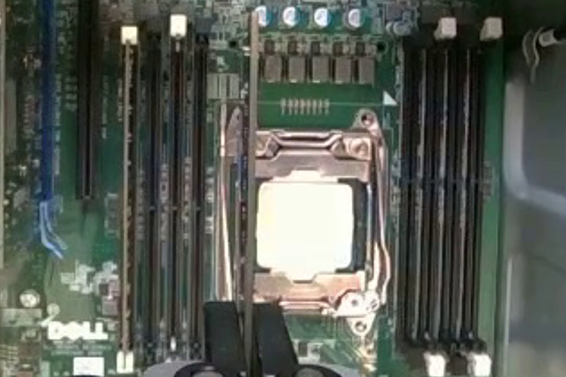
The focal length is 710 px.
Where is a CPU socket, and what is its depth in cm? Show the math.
Location: (320, 219)
Edge pixels: (321, 130), (321, 313)
Size in pixels = 313 - 130 = 183 px
True size ~ 8.2 cm
Depth = focal length * true size / size in pixels = 710 * 8.2 / 183 = 31.8 cm
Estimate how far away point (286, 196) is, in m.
0.31
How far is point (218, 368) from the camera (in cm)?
11.4
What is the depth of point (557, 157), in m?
0.28
